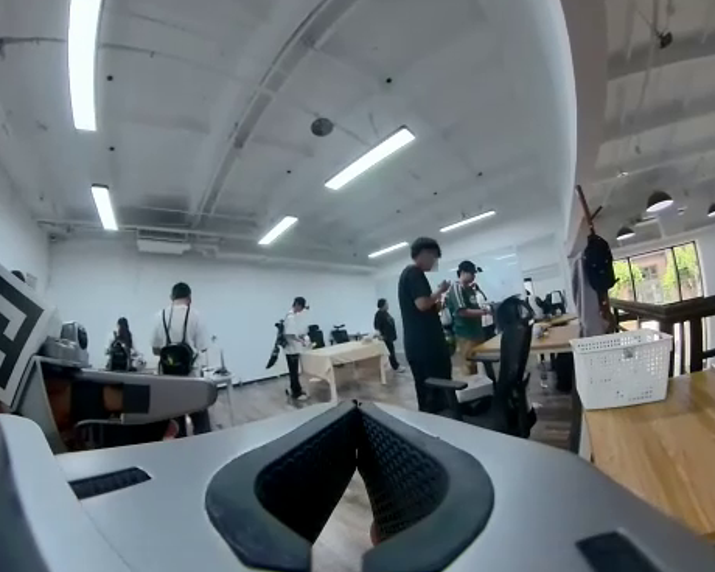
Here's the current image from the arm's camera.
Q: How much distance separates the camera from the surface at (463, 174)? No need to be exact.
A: The depth is 4.1 m.
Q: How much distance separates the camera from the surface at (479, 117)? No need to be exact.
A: The depth is 2.7 m.
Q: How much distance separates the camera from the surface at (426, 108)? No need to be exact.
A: The depth is 2.5 m.
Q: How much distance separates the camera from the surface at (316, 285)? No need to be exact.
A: The depth is 6.0 m.
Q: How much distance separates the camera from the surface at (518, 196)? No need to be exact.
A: The depth is 4.6 m.
